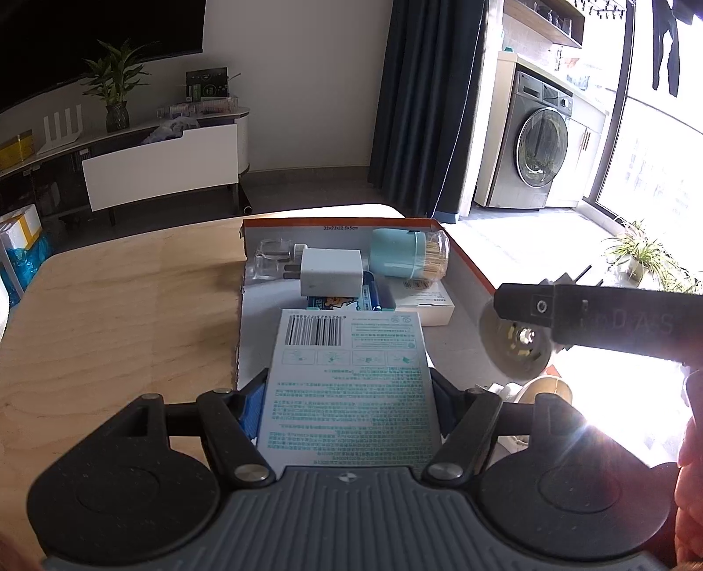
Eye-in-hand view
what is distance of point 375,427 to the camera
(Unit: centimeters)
roughly 11.0 cm

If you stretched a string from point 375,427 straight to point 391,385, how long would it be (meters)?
roughly 0.019 m

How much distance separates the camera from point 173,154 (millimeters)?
roughly 929 mm

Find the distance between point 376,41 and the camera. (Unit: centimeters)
roughly 125.3 cm

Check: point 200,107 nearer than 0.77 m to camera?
no

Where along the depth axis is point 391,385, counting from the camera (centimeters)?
roughly 12.3 cm

